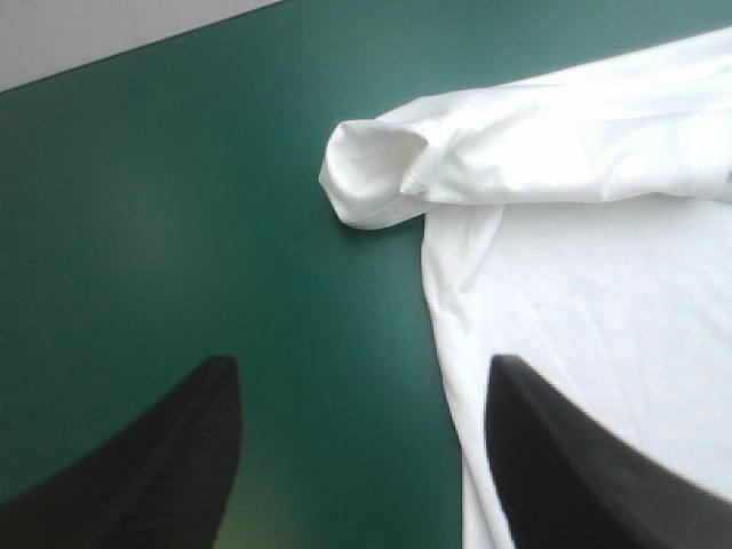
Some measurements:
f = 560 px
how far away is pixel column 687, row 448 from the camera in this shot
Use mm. 320
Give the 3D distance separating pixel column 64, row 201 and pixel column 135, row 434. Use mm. 395
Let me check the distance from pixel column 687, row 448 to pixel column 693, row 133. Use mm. 187
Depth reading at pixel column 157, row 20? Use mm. 447
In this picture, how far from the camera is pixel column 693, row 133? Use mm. 350
